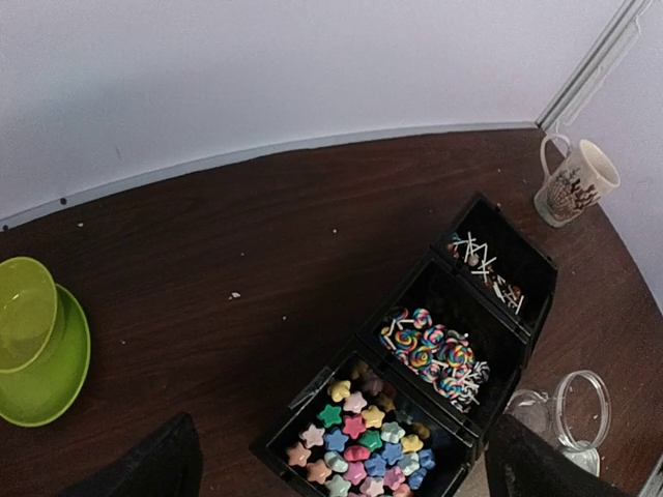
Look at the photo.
**Question:** how far away is the point at (x=511, y=144) from the camera in this shot
A: 41.1 cm
B: 61.1 cm
**Answer:** B

**Question:** Can you tell how far the point at (x=449, y=54) is from the camera?
A: 24.9 cm
B: 75.0 cm
C: 43.2 cm
D: 14.4 cm
**Answer:** C

**Question:** Can you tell how far the point at (x=233, y=284) is from the camera?
A: 35.0 cm
B: 59.8 cm
**Answer:** A

**Question:** Tell me how far it is between the point at (x=470, y=218) and the point at (x=449, y=54).
A: 25.1 cm
B: 16.2 cm
C: 38.9 cm
**Answer:** A

